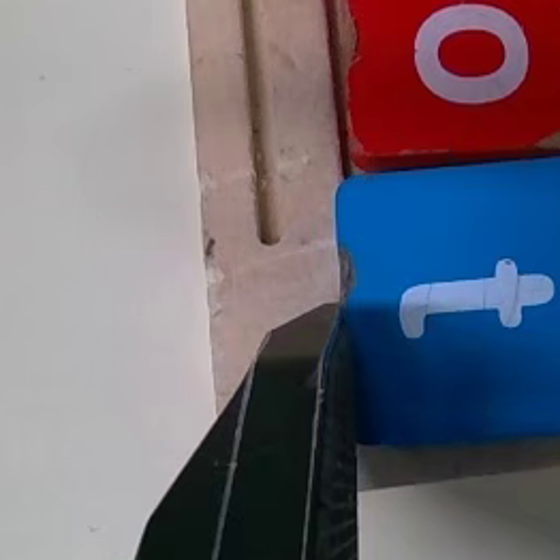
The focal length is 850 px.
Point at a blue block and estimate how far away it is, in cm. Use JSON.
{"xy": [479, 291], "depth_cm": 9.3}
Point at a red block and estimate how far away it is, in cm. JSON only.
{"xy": [469, 67], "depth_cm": 10.8}
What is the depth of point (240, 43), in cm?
12.2
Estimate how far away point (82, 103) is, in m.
0.127
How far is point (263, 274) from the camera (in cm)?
11.6
